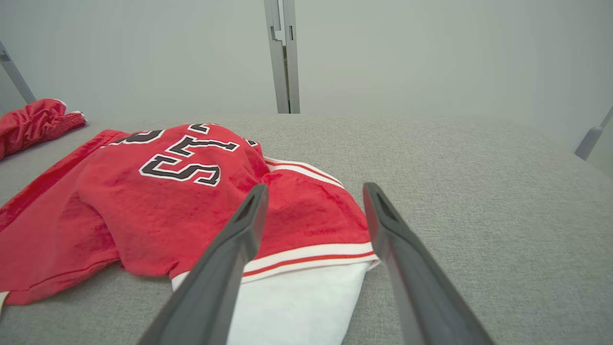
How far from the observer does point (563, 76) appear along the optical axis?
62.2 centimetres

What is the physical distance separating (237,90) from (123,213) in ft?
2.153

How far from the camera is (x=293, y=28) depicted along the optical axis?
0.652 m

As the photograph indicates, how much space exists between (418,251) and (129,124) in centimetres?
55.4

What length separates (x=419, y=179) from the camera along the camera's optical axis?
0.279 metres

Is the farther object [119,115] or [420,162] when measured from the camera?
[119,115]

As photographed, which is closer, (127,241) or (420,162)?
(127,241)

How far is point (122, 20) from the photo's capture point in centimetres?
68.8

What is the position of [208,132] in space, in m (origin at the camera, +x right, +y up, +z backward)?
(-0.099, 0.040, -0.240)

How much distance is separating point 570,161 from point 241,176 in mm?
443

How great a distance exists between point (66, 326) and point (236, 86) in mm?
714

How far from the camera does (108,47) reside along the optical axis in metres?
0.740

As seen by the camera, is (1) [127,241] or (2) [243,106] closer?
(1) [127,241]

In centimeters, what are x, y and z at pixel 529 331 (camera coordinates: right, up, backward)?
(15.5, -11.1, -15.4)

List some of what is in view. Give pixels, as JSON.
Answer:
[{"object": "red-and-white band", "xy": [307, 257]}]

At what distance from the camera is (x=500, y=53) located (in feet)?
2.028

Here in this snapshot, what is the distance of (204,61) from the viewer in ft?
2.391

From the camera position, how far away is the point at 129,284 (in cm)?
19.2
